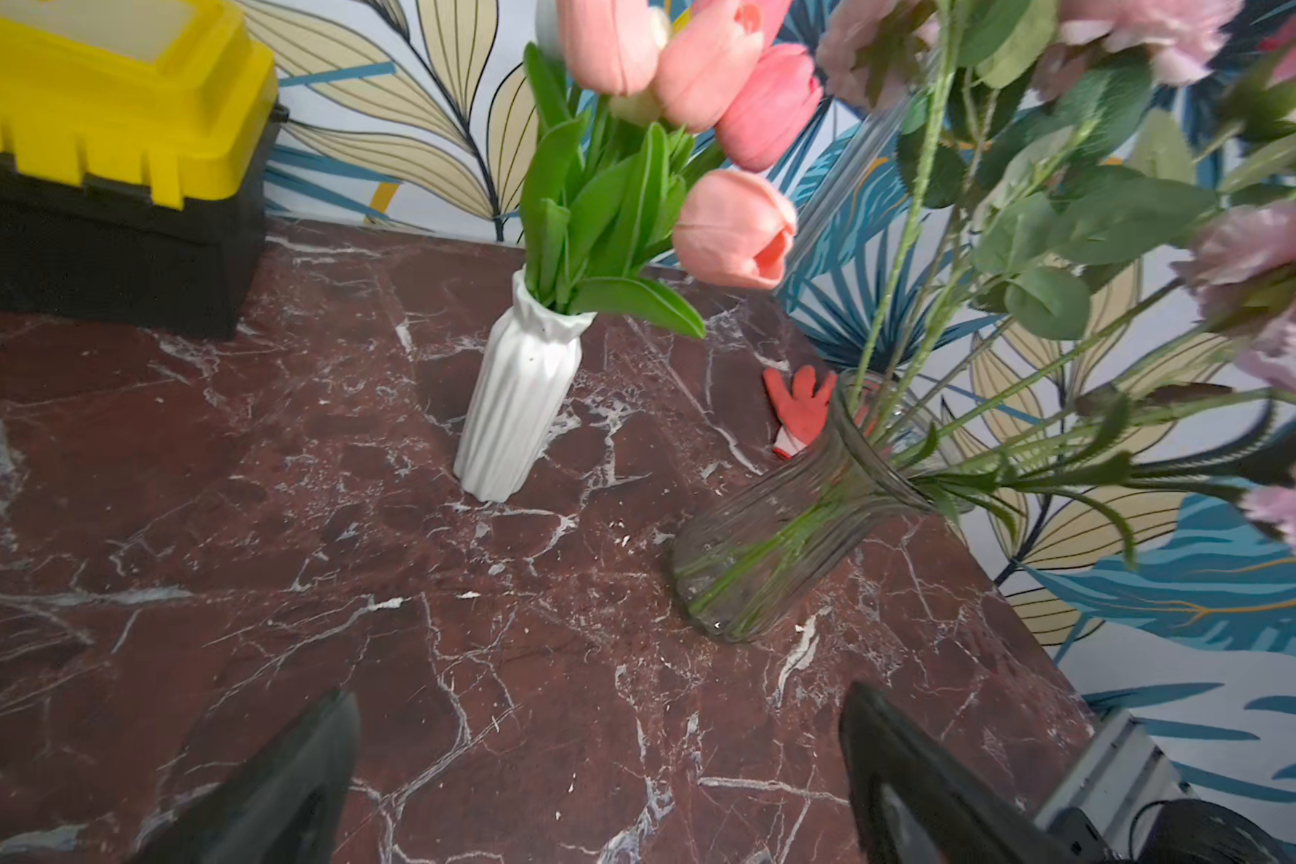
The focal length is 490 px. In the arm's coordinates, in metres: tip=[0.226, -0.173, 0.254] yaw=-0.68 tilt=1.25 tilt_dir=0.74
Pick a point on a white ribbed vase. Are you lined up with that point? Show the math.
White ribbed vase: at (514, 413)
Going straight down, the gripper lands at: (403, 832)
Error right in the image ≈ 0.003 m
Error up in the image ≈ 0.197 m
Image right, in the arm's axes = (cos(yaw), sin(yaw)) = (cos(-0.68), sin(-0.68)) = (0.778, -0.629)
Image up, in the arm's axes = (-sin(yaw), cos(yaw)) = (0.629, 0.778)
Move = error right * image right + error up * image up = 0.003 * (0.778, -0.629) + 0.197 * (0.629, 0.778) = (0.126, 0.151) m
Goal = tip + move = (0.226, -0.173) + (0.126, 0.151) = (0.352, -0.022) m
Distance to move = sqrt(0.126^2 + 0.151^2) = 0.197 m
Lined up (within 0.02 m)? 0.197 >= 0.02, so no
